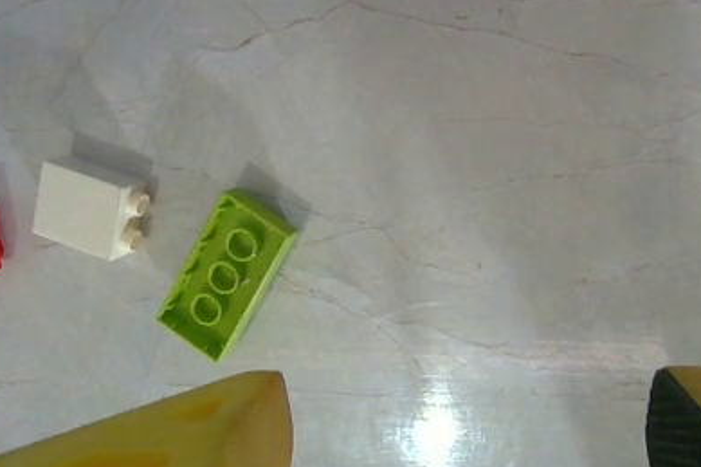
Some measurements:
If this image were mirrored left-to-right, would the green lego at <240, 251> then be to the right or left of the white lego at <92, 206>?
Left.
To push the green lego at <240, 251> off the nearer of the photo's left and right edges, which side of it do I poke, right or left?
Right.
